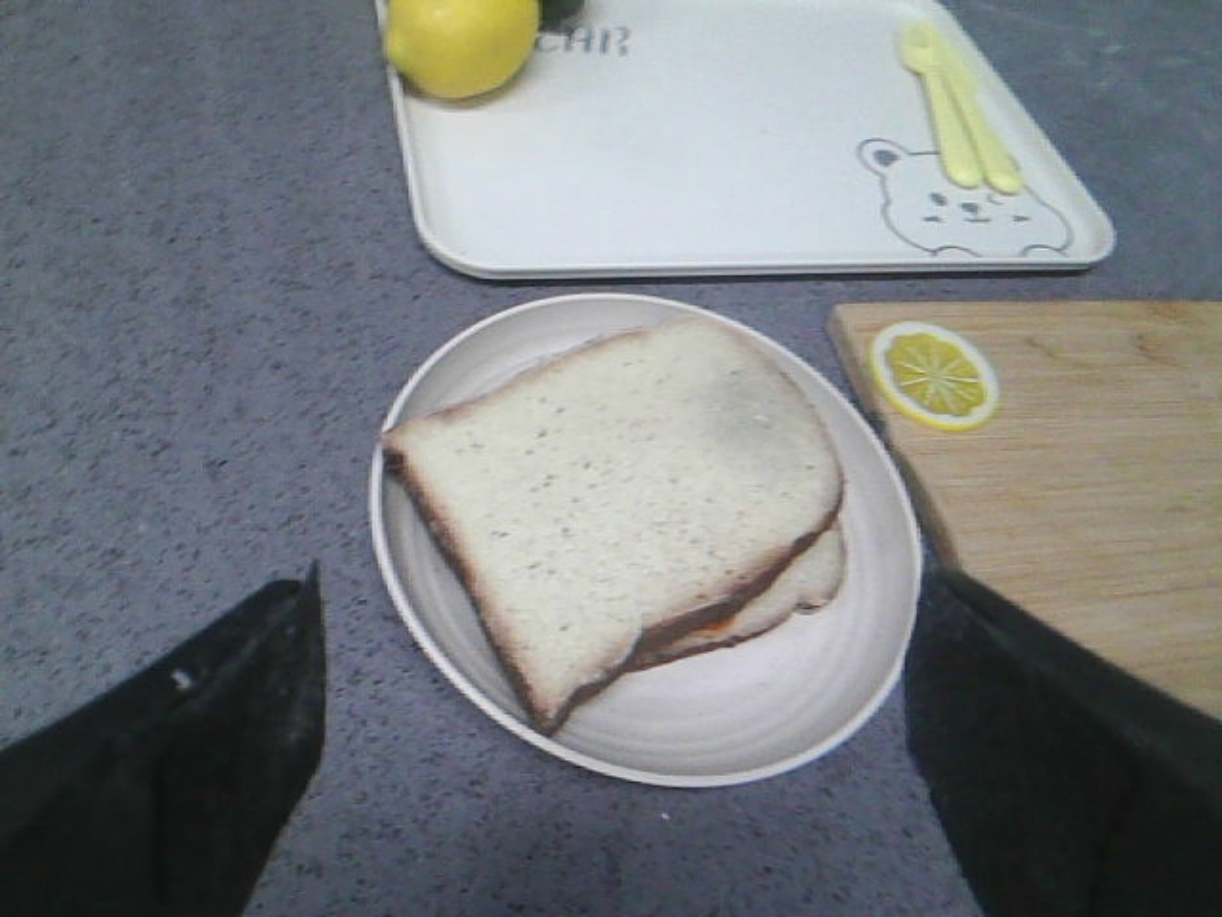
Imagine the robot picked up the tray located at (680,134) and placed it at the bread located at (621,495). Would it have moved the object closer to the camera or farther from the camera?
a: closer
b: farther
a
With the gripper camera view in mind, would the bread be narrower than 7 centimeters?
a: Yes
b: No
b
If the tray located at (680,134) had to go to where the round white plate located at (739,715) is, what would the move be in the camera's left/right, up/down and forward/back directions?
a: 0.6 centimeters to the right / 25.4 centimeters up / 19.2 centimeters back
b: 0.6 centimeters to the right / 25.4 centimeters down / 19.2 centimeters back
b
